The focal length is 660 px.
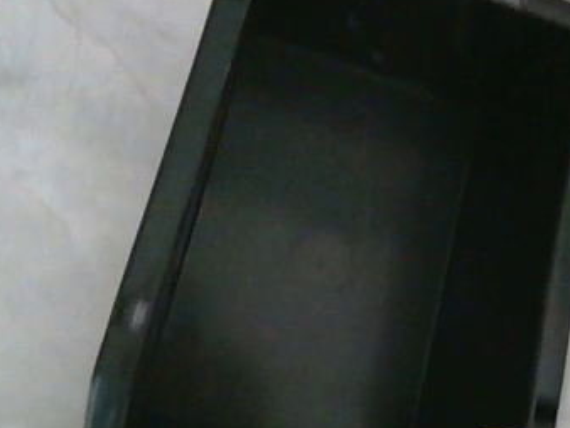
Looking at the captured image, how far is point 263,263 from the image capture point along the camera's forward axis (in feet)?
0.80

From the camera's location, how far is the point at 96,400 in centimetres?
15.9

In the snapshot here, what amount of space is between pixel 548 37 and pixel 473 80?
0.04 meters

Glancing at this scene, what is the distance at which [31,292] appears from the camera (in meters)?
0.23

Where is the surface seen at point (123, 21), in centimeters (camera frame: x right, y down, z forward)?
(-5.9, -7.1, 25.3)

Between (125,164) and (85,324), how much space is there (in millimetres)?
58

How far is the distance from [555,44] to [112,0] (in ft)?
0.52

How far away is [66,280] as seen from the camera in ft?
0.77

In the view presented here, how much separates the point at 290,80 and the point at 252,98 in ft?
0.06

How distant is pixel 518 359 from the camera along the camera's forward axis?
187 millimetres

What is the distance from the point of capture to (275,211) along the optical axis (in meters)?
0.25

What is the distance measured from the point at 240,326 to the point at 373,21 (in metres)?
0.12

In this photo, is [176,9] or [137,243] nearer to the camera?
[137,243]

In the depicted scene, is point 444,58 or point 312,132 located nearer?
point 444,58

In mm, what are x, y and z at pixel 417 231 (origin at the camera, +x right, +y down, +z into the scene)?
(52, 7, 255)

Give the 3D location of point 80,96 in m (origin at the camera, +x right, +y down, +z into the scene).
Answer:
(-0.073, -0.042, 0.246)

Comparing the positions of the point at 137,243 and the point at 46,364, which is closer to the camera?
the point at 137,243

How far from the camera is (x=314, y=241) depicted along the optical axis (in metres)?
0.25

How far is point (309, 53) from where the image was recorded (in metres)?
0.26

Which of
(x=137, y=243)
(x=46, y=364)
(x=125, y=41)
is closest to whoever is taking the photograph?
(x=137, y=243)

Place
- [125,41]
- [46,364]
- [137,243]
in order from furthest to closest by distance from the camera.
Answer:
[125,41]
[46,364]
[137,243]

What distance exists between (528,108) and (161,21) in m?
0.14

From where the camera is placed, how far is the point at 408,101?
0.26 meters
